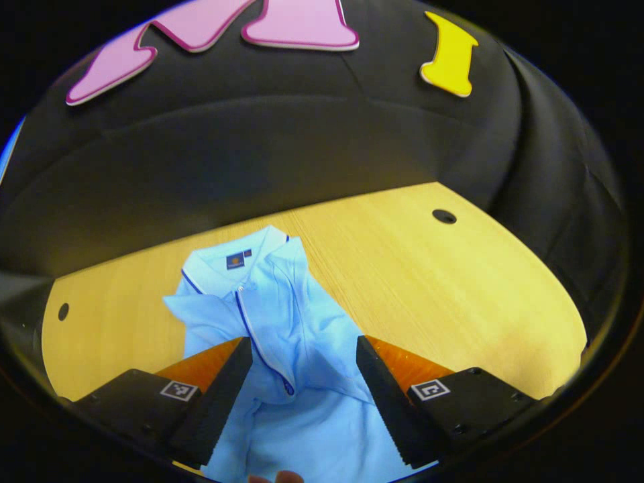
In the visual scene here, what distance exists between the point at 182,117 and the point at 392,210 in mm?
393

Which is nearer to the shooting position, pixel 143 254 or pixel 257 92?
pixel 257 92

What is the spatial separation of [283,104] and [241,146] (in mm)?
83

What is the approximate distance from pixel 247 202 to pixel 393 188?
0.320 meters

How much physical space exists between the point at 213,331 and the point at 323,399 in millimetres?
145

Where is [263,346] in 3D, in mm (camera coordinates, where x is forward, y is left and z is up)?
(190, 58, -123)

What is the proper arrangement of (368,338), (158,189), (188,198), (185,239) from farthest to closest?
(185,239) > (188,198) > (158,189) > (368,338)

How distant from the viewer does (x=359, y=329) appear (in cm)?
22.0

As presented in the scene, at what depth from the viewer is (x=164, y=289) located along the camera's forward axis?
25.8cm

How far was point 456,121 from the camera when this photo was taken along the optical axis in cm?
33.2

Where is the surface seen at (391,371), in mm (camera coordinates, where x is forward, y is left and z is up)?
(89, -38, -76)

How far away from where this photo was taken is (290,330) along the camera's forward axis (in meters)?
0.212

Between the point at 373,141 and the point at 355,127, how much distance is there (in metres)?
0.052

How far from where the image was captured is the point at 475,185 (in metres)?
0.494

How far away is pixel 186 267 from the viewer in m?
0.292

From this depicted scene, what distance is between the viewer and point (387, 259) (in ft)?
1.010

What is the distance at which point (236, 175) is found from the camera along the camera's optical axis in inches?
10.90

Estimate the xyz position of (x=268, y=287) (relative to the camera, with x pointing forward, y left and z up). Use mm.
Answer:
(260, 67, -66)

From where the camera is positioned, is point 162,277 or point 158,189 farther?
point 162,277

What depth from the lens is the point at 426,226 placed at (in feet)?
1.216

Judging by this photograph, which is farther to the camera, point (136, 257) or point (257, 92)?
point (136, 257)

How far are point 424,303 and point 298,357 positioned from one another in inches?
6.76

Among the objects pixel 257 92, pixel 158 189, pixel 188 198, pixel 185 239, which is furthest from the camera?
pixel 185 239
